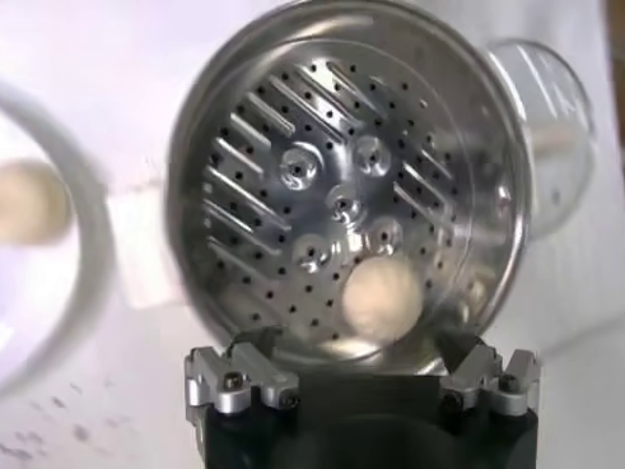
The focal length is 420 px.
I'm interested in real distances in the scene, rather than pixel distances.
**distance from the spot at pixel column 285, row 381 to the spot at pixel column 359, row 389?**
Straight-line distance, the spot at pixel column 285, row 381 to the spot at pixel column 359, row 389: 3 cm.

**distance from the spot at pixel column 363, row 130 to the spot at pixel column 61, row 153?**
Straight-line distance, the spot at pixel column 363, row 130 to the spot at pixel column 61, row 153: 32 cm.

**distance from the spot at pixel column 31, row 198 to the spot at pixel column 13, row 286?**
Straight-line distance, the spot at pixel column 31, row 198 to the spot at pixel column 13, row 286: 10 cm.

**depth from camera for the spot at pixel column 31, row 198**
From where the picture was taken, the spot at pixel column 31, row 198 is about 41 cm away.

**Camera distance of the spot at pixel column 363, row 130?**
The spot at pixel column 363, row 130 lies at roughly 41 cm from the camera.

**Is the spot at pixel column 61, row 153 farther from the camera than the spot at pixel column 285, row 381? (Y/N)**
Y

